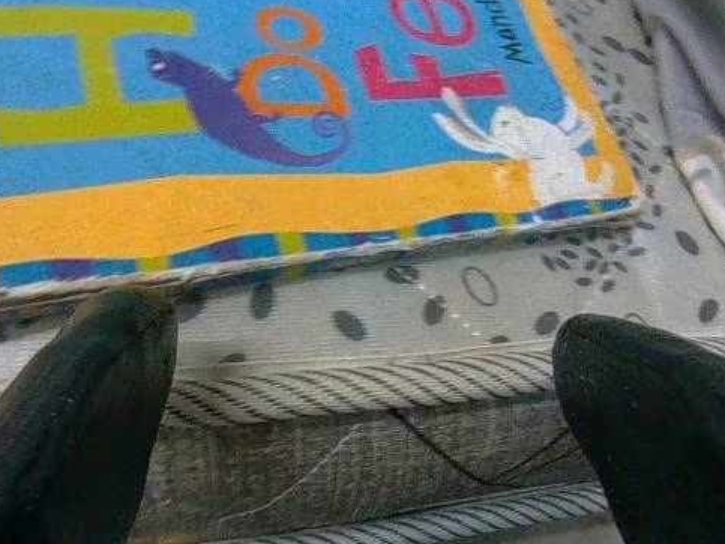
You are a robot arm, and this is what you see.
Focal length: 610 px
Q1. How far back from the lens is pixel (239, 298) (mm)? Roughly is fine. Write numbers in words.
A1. one hundred thirty-one millimetres

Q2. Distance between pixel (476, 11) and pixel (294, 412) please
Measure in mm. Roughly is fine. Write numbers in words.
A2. one hundred thirty-four millimetres

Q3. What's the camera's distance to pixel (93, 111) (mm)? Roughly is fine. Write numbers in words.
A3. one hundred thirty-two millimetres

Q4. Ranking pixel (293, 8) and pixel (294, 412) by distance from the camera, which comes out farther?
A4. pixel (293, 8)

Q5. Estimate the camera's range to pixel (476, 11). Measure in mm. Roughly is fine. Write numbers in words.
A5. one hundred eighty-eight millimetres

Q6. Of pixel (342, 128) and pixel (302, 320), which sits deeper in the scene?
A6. pixel (342, 128)

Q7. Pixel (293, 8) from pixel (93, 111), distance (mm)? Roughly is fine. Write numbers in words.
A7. sixty-three millimetres

